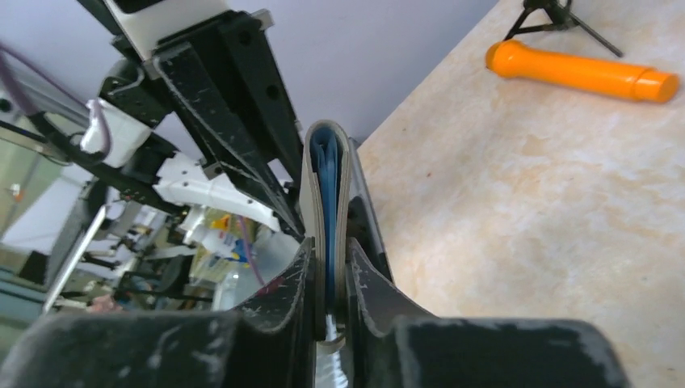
What is the depth value of pixel 619,159?

32.6 cm

Please identify which of pixel 56,206 and pixel 365,211 is nearest the camera.

pixel 365,211

Which one's nearer, pixel 508,207 or pixel 94,69?

pixel 508,207

does pixel 370,195 sit further than 30 cm away from the lens
Answer yes or no.

yes

Along the viewing direction, how far away is pixel 501,276?

36.2 cm

